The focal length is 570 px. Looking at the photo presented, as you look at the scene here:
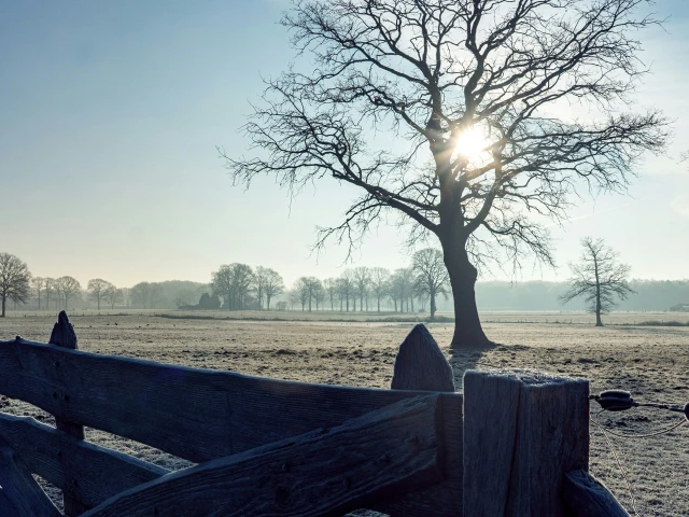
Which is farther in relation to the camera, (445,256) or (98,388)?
(445,256)

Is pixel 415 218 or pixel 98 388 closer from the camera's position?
pixel 98 388

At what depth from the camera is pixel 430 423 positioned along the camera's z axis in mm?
1644

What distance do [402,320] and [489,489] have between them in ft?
246

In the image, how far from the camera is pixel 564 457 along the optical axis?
147 cm

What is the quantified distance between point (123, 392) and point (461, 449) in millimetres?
1930

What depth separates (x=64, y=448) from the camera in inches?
132

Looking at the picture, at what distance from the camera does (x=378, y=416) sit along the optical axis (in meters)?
1.74

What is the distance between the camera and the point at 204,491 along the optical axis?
2.22 metres

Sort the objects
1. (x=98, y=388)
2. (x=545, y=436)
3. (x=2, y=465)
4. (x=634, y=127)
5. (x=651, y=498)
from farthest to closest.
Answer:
(x=634, y=127), (x=651, y=498), (x=2, y=465), (x=98, y=388), (x=545, y=436)

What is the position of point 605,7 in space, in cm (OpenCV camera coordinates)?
(910, -877, 2008)

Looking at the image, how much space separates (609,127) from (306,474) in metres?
21.3

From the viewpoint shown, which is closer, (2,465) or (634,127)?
(2,465)

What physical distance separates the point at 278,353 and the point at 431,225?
840 cm

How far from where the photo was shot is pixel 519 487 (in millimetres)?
1445

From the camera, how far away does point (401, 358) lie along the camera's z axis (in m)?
1.84

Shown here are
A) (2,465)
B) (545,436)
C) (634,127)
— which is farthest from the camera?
(634,127)

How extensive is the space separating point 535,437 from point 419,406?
35cm

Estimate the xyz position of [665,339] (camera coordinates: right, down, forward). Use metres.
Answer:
(16.58, 4.20, 29.82)

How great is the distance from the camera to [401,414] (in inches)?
66.3

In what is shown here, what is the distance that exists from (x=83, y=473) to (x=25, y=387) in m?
0.89

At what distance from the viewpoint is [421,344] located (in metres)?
1.79

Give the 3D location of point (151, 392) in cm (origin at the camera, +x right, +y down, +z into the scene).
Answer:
(-93, 65, 271)
